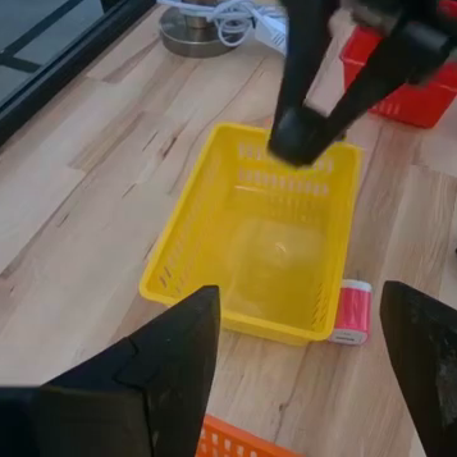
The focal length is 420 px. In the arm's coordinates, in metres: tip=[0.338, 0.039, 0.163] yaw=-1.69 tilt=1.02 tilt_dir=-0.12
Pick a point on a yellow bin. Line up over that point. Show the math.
Yellow bin: pixel (176, 273)
Where the gripper would land: (285, 443)
Offset right in the image ≈ -0.071 m
Offset up in the image ≈ 0.095 m
Image right, in the arm's axes = (cos(yaw), sin(yaw)) = (cos(-1.69), sin(-1.69)) = (-0.119, -0.993)
Image up, in the arm's axes = (-sin(yaw), cos(yaw)) = (0.993, -0.119)
Move = offset right × image right + offset up × image up = -0.071 × (-0.119, -0.993) + 0.095 × (0.993, -0.119) = (0.103, 0.059) m
Target = tip + move = (0.338, 0.039) + (0.103, 0.059) = (0.441, 0.098) m
Distance to move = √(0.103² + 0.059²) = 0.119 m
Lined up to begin with (within 0.02 m)? 0.119 ≥ 0.02, so no
